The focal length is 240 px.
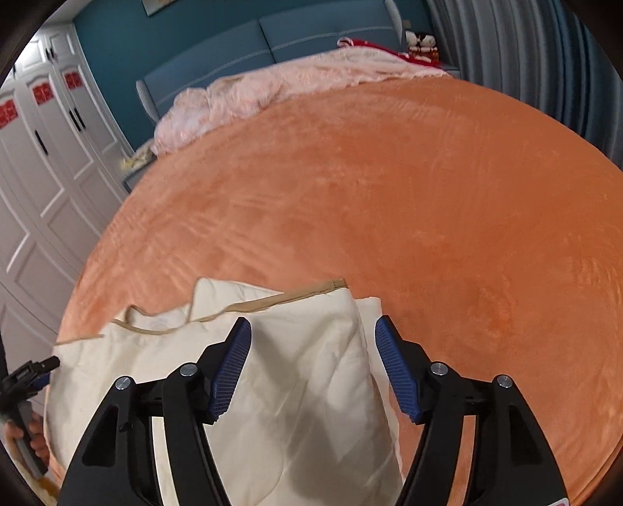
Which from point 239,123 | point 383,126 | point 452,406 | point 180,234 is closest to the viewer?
point 452,406

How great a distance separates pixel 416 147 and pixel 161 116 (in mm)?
1737

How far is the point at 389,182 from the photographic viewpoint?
342 millimetres

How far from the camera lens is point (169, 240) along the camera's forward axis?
1.411 feet

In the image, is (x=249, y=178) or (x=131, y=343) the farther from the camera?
(x=249, y=178)

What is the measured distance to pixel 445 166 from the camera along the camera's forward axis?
33.9cm

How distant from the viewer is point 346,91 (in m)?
0.89

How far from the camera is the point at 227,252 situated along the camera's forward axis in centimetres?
34.3

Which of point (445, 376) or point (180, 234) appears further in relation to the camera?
point (180, 234)

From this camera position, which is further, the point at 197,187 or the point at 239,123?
the point at 239,123

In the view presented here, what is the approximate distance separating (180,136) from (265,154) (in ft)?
2.86

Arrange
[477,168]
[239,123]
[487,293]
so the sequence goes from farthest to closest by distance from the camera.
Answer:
[239,123]
[477,168]
[487,293]

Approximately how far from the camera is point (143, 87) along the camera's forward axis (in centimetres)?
105.3

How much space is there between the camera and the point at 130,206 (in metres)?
0.72

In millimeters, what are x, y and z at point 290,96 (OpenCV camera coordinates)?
(-115, -816, 999)

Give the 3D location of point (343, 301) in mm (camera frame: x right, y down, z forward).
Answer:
(22, 31, 180)

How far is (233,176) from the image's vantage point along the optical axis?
20.62 inches

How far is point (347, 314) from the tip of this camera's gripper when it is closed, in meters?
0.05

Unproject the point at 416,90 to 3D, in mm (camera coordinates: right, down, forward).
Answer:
(400, -659, 703)

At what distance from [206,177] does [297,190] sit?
344 millimetres

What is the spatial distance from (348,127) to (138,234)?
61.3 cm

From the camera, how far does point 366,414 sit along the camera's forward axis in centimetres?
13.5

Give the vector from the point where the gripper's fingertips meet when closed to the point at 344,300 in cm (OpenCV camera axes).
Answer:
(2.2, -0.6, 5.1)

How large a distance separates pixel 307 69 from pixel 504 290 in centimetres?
131.9

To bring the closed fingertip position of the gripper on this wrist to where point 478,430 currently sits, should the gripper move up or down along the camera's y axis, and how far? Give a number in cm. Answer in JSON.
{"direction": "down", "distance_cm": 2.1}

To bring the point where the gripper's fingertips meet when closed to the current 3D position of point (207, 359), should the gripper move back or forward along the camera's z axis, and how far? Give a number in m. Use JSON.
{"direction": "back", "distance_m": 0.048}

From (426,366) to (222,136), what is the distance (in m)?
1.08
